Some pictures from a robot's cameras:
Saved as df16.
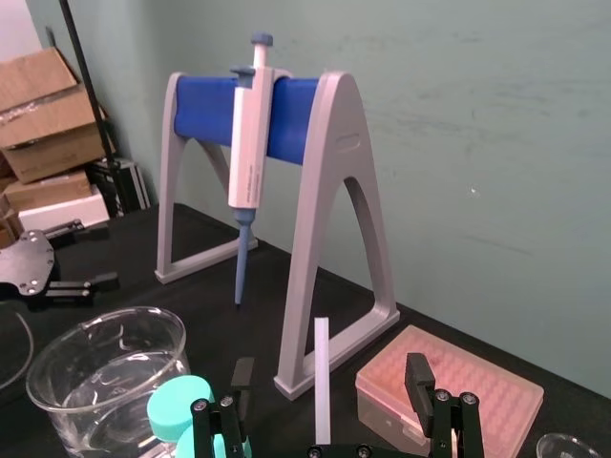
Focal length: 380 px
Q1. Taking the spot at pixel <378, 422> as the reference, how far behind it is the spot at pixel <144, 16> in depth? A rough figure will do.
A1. Around 35 in.

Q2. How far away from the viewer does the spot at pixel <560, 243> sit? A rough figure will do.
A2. Around 22 in.

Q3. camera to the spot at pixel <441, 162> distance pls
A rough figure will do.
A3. Around 26 in.

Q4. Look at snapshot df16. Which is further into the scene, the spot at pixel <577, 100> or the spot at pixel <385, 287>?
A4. The spot at pixel <577, 100>.

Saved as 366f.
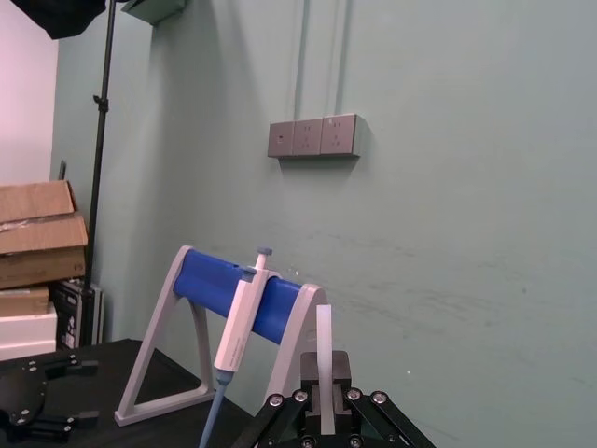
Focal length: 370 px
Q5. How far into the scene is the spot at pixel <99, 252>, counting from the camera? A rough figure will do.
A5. Around 69 in.

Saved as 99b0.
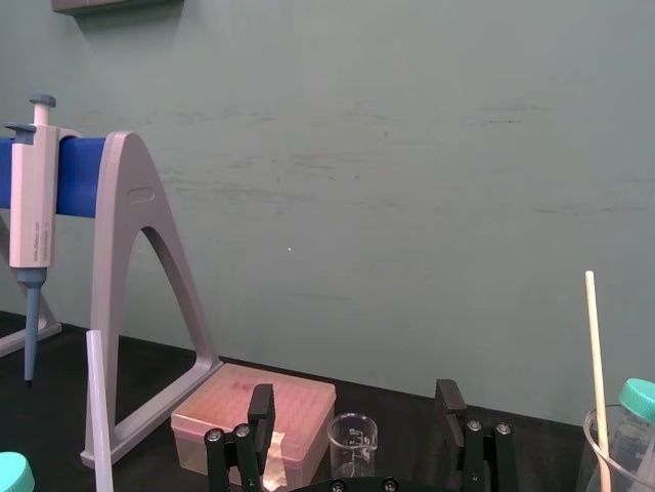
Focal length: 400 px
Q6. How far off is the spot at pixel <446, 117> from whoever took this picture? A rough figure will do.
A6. Around 23 in.

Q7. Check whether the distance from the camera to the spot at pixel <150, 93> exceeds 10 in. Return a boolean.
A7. True

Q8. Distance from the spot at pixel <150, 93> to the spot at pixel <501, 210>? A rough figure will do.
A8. Around 26 in.

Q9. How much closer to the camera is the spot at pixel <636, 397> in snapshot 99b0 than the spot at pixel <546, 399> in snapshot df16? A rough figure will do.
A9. 3 in.

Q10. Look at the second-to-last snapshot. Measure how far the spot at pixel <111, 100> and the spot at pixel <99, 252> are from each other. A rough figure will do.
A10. Around 28 in.

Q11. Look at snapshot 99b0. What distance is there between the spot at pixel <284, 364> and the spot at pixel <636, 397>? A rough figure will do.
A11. Around 26 in.

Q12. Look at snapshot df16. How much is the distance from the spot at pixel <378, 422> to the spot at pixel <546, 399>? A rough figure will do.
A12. Around 6 in.

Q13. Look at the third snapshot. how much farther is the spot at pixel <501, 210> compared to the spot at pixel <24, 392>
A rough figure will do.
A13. Around 7 in.

